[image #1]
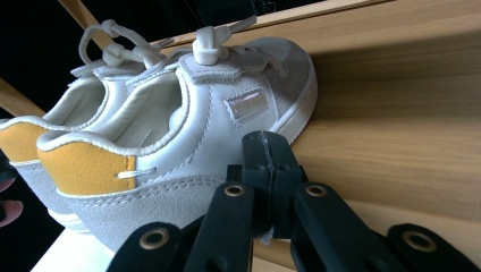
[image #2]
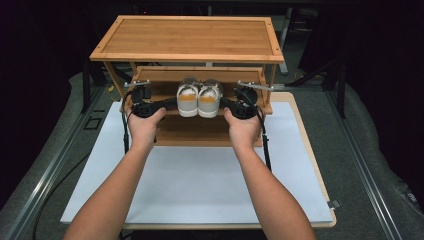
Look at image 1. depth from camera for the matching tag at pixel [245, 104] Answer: The camera is 10.5cm from the matching tag at pixel [245, 104].
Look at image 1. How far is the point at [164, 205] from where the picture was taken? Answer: About 9.2cm.
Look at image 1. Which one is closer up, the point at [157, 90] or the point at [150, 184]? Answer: The point at [150, 184], I think.
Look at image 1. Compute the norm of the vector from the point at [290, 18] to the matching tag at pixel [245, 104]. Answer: Looks like 18.5cm.
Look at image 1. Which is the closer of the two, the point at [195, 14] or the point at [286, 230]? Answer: Looks like the point at [286, 230].
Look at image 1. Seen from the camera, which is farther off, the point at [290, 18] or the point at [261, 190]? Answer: the point at [290, 18]
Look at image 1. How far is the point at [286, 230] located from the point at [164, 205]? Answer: Best guess: 4.6cm.
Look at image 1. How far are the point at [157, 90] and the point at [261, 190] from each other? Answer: Straight line: 7.6cm.
